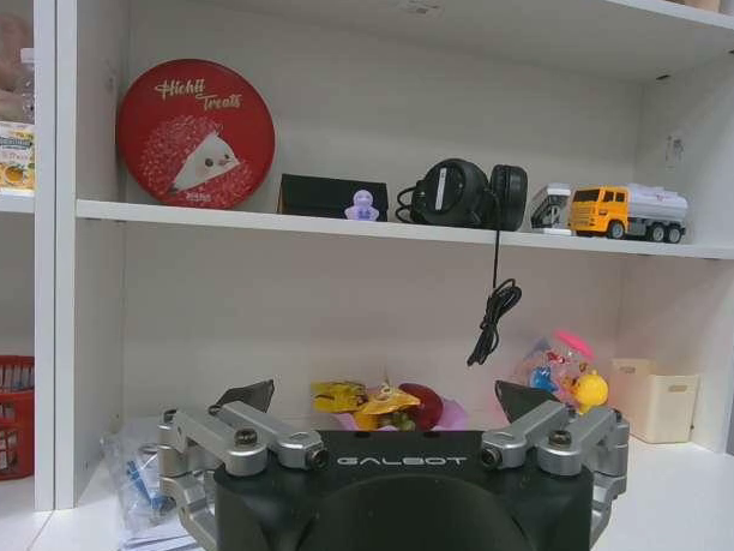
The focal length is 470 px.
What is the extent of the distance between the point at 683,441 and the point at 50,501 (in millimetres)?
964

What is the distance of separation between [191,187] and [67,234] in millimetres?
209

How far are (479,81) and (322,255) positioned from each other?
1.407 ft

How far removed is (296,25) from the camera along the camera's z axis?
76.0 cm

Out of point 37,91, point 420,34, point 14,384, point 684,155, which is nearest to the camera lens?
point 37,91

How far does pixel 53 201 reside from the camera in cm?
48.7

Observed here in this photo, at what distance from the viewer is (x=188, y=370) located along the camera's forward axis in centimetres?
77.0

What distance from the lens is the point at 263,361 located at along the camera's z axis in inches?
31.53

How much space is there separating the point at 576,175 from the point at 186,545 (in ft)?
2.942

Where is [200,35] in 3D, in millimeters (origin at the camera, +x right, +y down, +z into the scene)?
(-258, -372, 724)

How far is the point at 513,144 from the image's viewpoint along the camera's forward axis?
892mm

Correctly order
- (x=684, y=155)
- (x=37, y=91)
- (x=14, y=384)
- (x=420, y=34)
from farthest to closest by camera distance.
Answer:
(x=684, y=155)
(x=420, y=34)
(x=14, y=384)
(x=37, y=91)

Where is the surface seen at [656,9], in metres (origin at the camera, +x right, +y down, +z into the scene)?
(0.414, -0.381, 0.675)

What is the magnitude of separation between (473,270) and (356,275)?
228 mm

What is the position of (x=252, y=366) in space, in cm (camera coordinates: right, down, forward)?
(-19.6, 15.6, 79.7)

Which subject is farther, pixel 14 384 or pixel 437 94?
pixel 437 94

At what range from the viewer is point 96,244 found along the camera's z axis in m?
0.575

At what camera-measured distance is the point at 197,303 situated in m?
0.764

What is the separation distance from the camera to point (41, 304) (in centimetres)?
49.1

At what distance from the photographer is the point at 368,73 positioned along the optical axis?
0.802m

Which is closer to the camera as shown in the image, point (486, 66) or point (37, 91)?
point (37, 91)

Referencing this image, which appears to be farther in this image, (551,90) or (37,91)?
(551,90)

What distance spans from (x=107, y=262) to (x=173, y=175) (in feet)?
0.493
